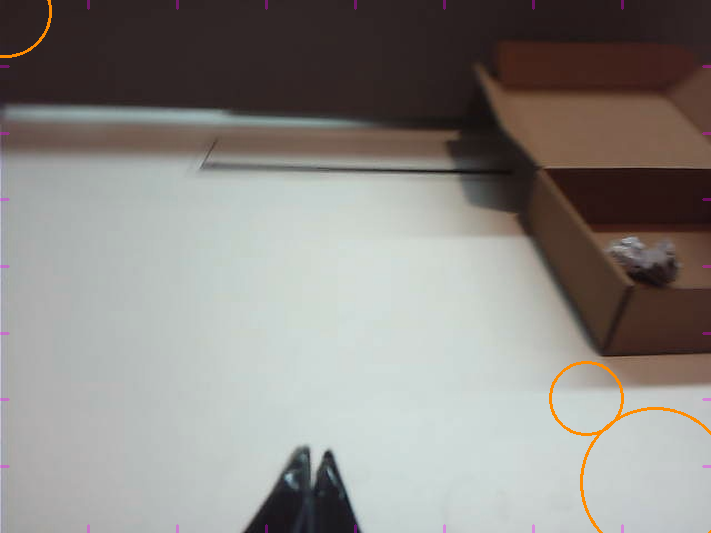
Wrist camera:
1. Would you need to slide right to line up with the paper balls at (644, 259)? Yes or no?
yes
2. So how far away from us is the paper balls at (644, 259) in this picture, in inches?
16.9
